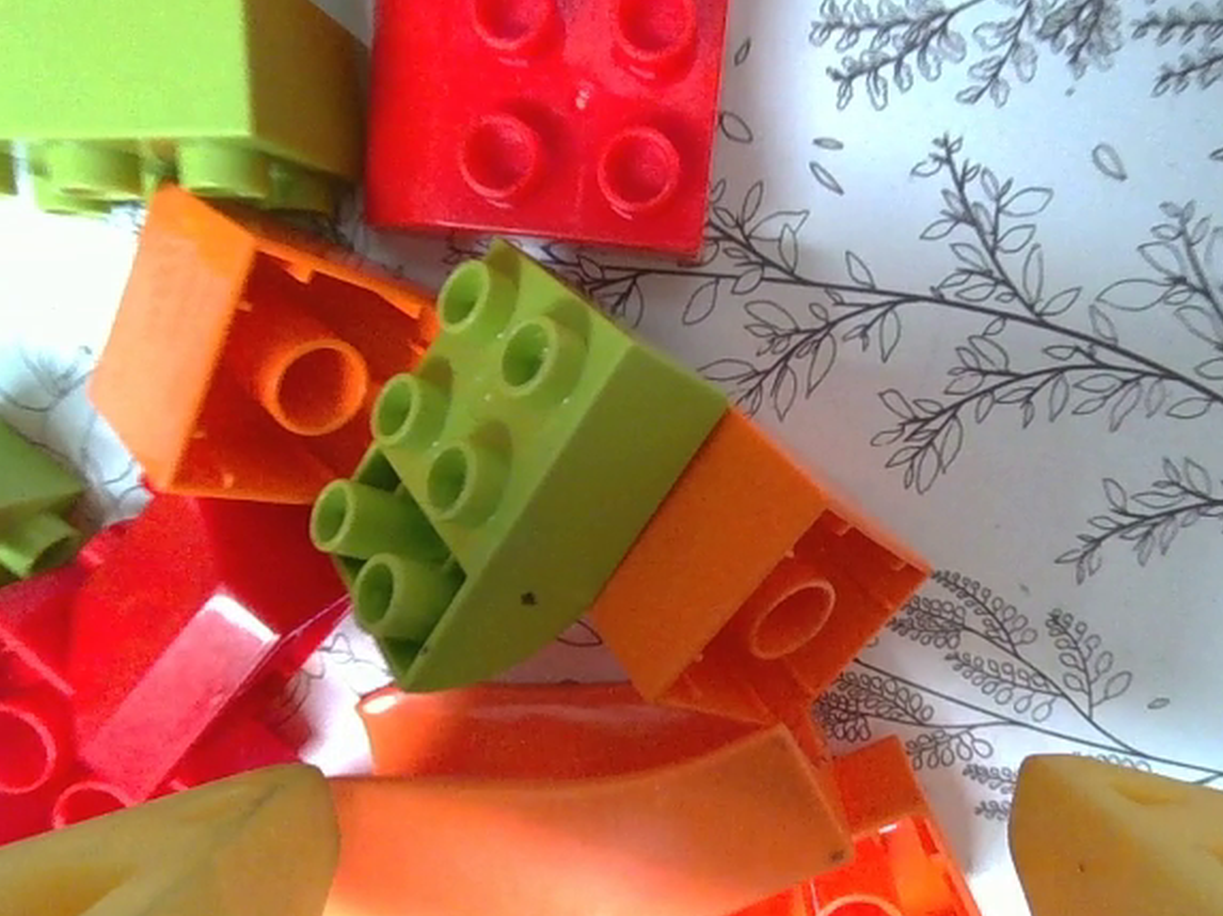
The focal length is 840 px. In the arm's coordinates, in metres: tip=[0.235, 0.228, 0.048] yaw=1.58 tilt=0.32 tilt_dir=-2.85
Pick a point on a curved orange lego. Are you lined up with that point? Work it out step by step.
Curved orange lego: pixel (556, 829)
Going straight down, the gripper lands at: (674, 796)
Gap right in the picture: about -0.014 m
Gap up in the picture: about -0.004 m
Picture right, in the arm's axes = (cos(yaw), sin(yaw)) = (cos(1.58), sin(1.58)) = (-0.009, 1.000)
Picture up, in the arm's axes = (-sin(yaw), cos(yaw)) = (-1.000, -0.009)
Move = gap right * picture right + gap up * picture up = -0.014 * (-0.009, 1.000) + (-0.004) * (-1.000, -0.009) = (0.004, -0.014) m
New position = tip + move = (0.235, 0.228) + (0.004, -0.014) = (0.239, 0.214) m
Distance to move = sqrt(0.004^2 + (-0.014)^2) = 0.015 m
Lined up (within 0.02 m)? 0.015 < 0.02, so yes
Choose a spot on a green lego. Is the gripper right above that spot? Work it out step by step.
Green lego: pixel (541, 430)
Going straight down, the gripper lands at: (674, 796)
Gap right in the picture: about -0.014 m
Gap up in the picture: about 0.041 m
Picture right, in the arm's axes = (cos(yaw), sin(yaw)) = (cos(1.58), sin(1.58)) = (-0.009, 1.000)
Picture up, in the arm's axes = (-sin(yaw), cos(yaw)) = (-1.000, -0.009)
Move = gap right * picture right + gap up * picture up = -0.014 * (-0.009, 1.000) + 0.041 * (-1.000, -0.009) = (-0.041, -0.014) m
New position = tip + move = (0.235, 0.228) + (-0.041, -0.014) = (0.194, 0.214) m
Distance to move = sqrt((-0.041)^2 + (-0.014)^2) = 0.043 m
Lined up (within 0.02 m)? 0.043 >= 0.02, so no
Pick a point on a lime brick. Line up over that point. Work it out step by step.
Lime brick: pixel (24, 492)
Going straight down, the gripper lands at: (674, 796)
Gap right in the picture: about -0.096 m
Gap up in the picture: about 0.032 m
Picture right, in the arm's axes = (cos(yaw), sin(yaw)) = (cos(1.58), sin(1.58)) = (-0.009, 1.000)
Picture up, in the arm's axes = (-sin(yaw), cos(yaw)) = (-1.000, -0.009)
Move = gap right * picture right + gap up * picture up = -0.096 * (-0.009, 1.000) + 0.032 * (-1.000, -0.009) = (-0.031, -0.096) m
New position = tip + move = (0.235, 0.228) + (-0.031, -0.096) = (0.204, 0.132) m
Distance to move = sqrt((-0.031)^2 + (-0.096)^2) = 0.101 m
Lined up before the move (within 0.02 m)? 0.101 >= 0.02, so no
